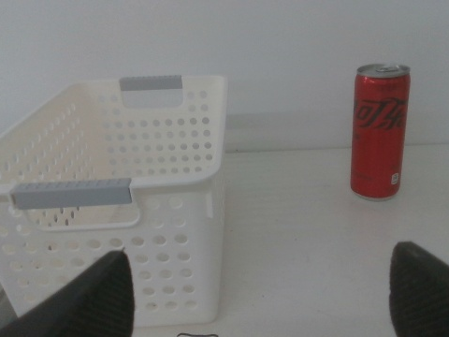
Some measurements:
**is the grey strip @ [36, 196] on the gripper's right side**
no

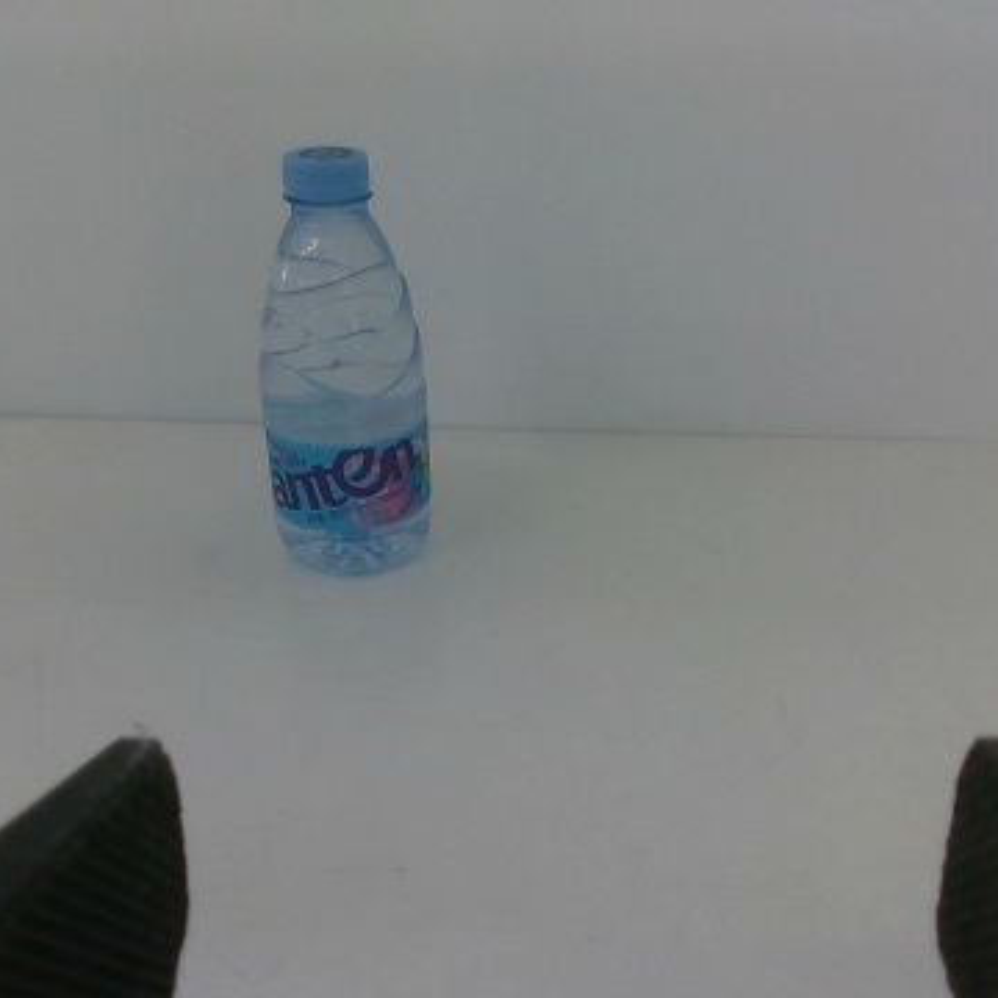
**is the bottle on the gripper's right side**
no

